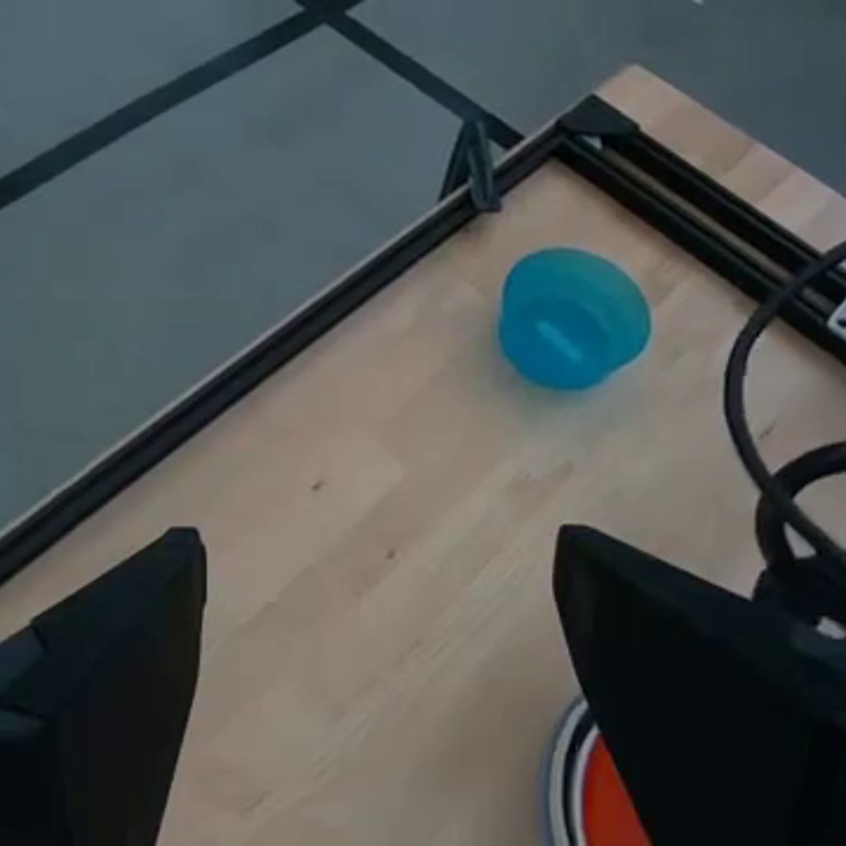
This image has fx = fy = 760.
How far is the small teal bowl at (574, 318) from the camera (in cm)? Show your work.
Physical size: about 12.0 cm
Edge pixels: (498, 308), (648, 333)
Size in pixels = sqrt((648 - 498)^2 + (333 - 308)^2) = 152 px
Distance = focal length * physical size / size in pixels = 760 * 12.0 / 152 = 60.0 cm
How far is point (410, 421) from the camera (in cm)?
58.0
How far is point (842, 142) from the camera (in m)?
1.978
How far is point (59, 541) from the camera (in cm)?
50.9
